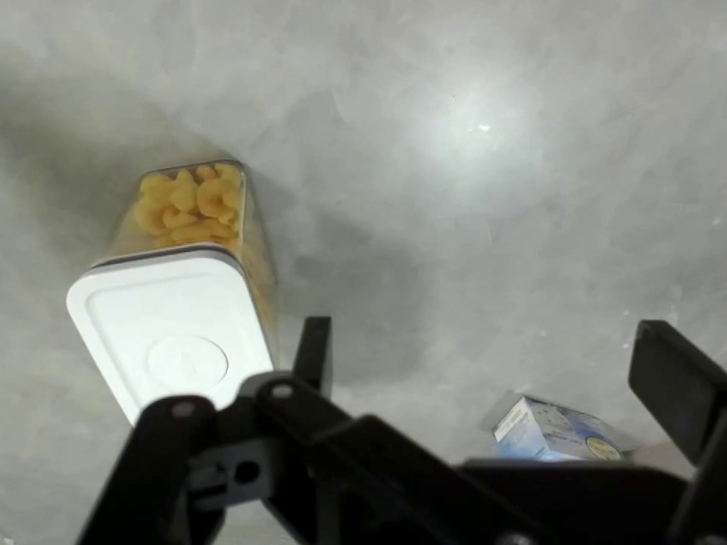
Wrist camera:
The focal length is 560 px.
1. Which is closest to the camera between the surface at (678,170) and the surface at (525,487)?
the surface at (525,487)
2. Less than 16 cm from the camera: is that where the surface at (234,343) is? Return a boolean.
false
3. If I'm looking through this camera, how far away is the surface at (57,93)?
approx. 41.7 cm
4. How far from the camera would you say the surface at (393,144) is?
approx. 46.5 cm
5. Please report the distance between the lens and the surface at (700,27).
approx. 43.3 cm
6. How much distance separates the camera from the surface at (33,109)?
approx. 42.2 cm
